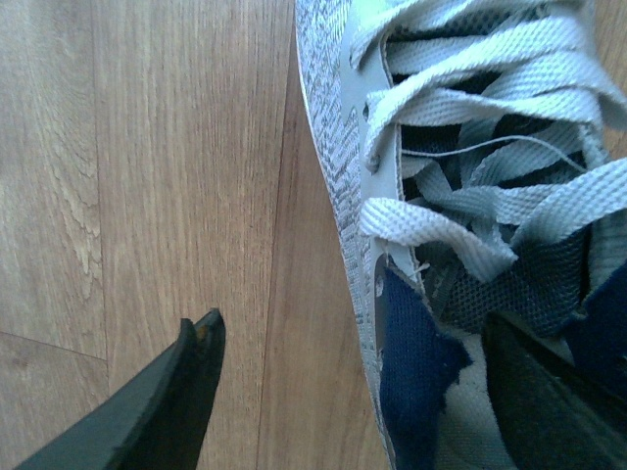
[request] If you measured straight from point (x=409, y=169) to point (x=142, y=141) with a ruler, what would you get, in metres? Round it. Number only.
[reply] 0.16
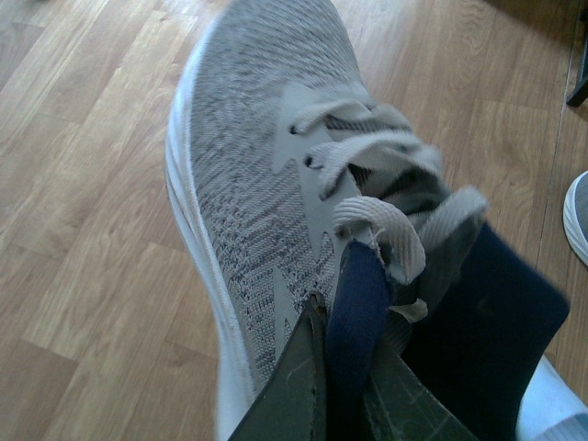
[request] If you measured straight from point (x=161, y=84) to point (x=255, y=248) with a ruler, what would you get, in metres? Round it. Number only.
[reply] 0.72
